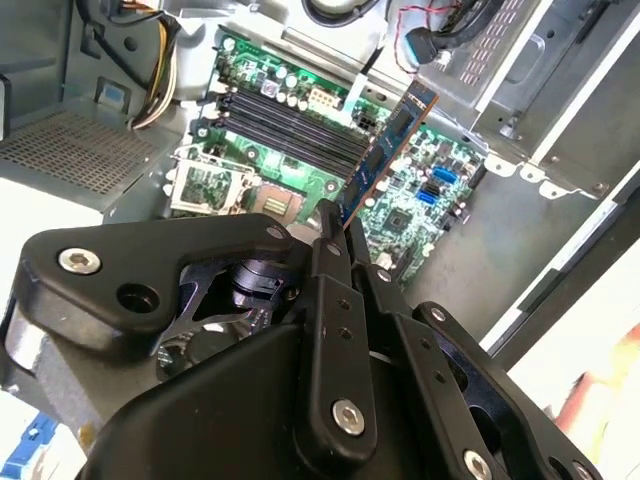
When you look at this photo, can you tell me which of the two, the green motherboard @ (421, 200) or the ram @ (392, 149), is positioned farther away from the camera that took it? Farther: the green motherboard
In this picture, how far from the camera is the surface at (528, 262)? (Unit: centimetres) About 26.9 cm.
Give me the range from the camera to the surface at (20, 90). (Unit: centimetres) Somewhere near 26.7 cm.
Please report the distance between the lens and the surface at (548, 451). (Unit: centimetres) 8.0 cm or so.
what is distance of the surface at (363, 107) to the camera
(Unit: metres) 0.320 m.
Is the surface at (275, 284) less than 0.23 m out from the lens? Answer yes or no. Yes
